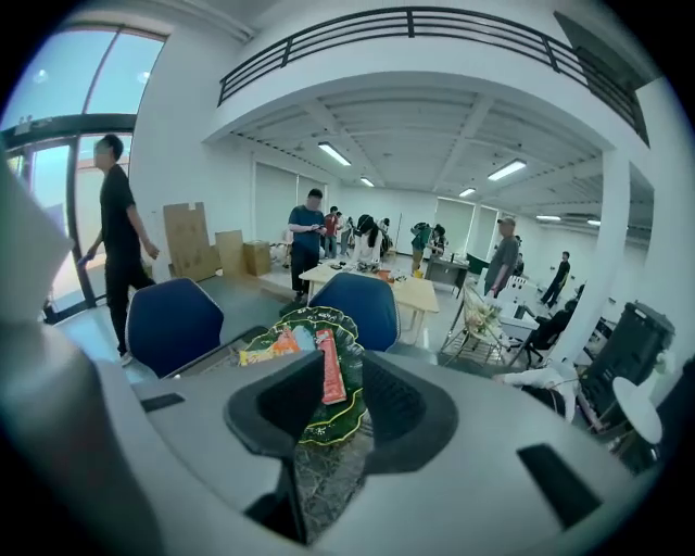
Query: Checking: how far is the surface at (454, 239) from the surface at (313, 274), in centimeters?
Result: 582.4 cm
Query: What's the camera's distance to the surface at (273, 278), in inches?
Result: 131.9 in
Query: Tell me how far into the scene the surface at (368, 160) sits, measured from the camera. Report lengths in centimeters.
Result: 366.2 cm
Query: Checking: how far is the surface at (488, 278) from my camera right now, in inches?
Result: 75.5 in
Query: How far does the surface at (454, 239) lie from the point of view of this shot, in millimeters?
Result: 5383 mm
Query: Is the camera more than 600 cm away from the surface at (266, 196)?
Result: no
